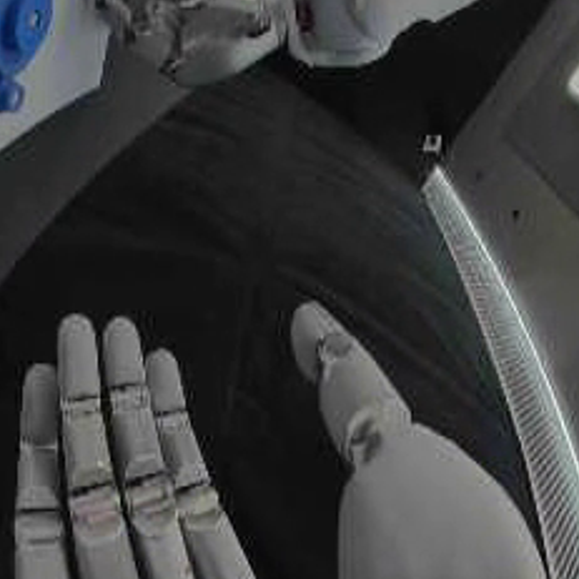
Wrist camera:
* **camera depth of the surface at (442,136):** 316 centimeters
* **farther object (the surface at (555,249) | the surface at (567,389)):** The surface at (555,249)
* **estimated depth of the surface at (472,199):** 267 centimeters
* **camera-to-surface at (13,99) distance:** 16 centimeters
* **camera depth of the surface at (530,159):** 207 centimeters
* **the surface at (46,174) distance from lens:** 27 centimeters
